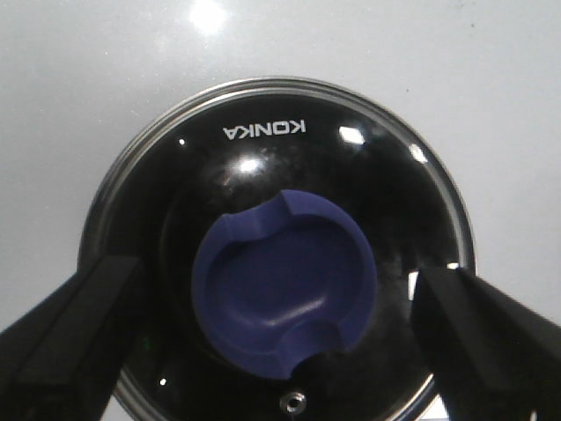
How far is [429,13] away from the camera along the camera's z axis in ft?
0.952

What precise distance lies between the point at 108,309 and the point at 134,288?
1.4 cm

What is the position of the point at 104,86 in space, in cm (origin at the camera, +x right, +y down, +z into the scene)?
(-11.7, -8.2, 28.5)

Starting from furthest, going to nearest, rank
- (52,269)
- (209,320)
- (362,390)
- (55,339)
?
(52,269), (362,390), (209,320), (55,339)

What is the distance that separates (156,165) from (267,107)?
57 millimetres

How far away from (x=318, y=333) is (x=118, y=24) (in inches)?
9.77

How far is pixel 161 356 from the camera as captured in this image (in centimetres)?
19.1

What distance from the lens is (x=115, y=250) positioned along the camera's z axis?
197mm

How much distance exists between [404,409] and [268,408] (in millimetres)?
59

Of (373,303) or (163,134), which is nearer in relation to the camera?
(373,303)

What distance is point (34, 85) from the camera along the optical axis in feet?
0.933

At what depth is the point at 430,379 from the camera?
191 mm

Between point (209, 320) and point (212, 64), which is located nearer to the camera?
point (209, 320)

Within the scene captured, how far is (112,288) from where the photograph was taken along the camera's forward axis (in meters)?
0.093

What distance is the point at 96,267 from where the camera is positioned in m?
0.101

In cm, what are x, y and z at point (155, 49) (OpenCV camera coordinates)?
(-8.4, -10.8, 28.7)

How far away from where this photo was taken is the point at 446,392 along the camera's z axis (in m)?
0.089

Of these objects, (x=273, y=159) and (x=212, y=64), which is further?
(x=212, y=64)

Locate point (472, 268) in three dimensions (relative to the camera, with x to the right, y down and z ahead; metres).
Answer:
(0.085, 0.025, 0.193)

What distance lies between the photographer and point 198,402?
189 millimetres

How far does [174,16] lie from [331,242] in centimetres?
21.7

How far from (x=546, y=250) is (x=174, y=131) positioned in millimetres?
246

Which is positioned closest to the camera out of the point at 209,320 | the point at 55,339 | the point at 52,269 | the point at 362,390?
the point at 55,339
